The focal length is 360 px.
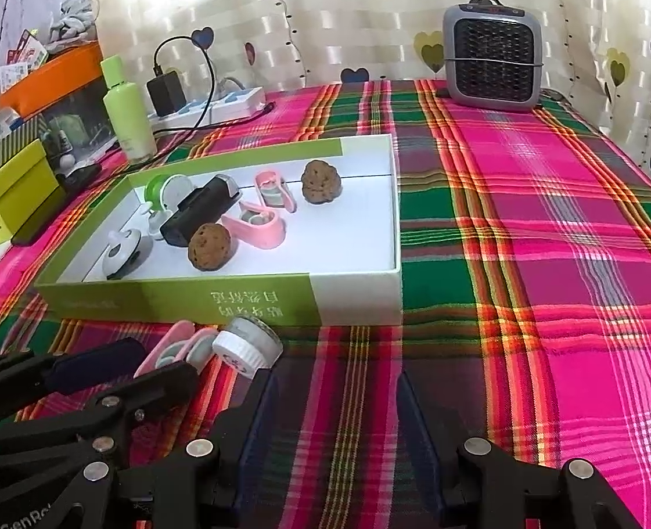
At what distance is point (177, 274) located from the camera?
220 mm

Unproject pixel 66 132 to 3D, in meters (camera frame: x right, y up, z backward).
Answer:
(-0.488, 0.260, -0.512)

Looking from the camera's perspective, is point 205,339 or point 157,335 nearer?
point 205,339

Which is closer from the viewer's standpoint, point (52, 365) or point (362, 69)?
point (52, 365)

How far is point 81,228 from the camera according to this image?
23.6 centimetres

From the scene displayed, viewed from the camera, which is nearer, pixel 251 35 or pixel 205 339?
pixel 205 339

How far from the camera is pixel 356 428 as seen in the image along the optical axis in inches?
5.12

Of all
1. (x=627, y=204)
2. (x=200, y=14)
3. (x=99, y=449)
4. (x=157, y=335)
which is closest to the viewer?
(x=99, y=449)

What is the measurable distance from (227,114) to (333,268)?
0.36m

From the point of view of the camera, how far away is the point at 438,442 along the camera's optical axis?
7.5 cm

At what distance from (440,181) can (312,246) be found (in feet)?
0.36

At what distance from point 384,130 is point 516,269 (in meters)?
0.22

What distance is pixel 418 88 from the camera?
0.46 meters

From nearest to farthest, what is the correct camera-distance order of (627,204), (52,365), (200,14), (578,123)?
(52,365)
(627,204)
(578,123)
(200,14)

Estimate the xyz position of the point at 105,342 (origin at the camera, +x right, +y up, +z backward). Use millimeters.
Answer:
(-136, -46, -187)

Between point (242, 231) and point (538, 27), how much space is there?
0.39 meters

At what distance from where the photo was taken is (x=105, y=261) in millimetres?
224

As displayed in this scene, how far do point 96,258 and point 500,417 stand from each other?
0.30 meters

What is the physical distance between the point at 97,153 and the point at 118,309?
53.8 cm

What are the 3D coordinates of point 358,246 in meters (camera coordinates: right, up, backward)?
(0.019, 0.011, -0.209)

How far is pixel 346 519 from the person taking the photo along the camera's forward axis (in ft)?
0.34

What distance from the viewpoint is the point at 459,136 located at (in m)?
0.31

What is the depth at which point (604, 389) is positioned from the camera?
0.375 ft
